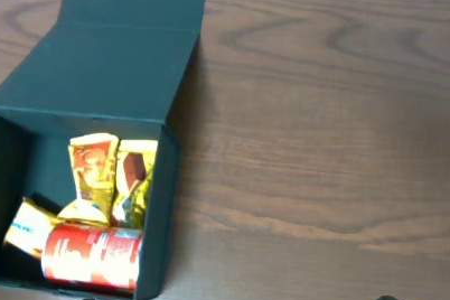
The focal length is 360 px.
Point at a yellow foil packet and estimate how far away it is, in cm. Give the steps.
Pixel: (36, 222)
Edges: (21, 248), (42, 208)
Apparent size = √((42 - 21)² + (248 - 208)²) = 45 px
Real size ≈ 5.2 cm
Distance = focal length · real size / apparent size = 360 · 5.2 / 45 = 41.6 cm
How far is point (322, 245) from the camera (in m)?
0.416
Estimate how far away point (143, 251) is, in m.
0.357
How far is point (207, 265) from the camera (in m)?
0.420
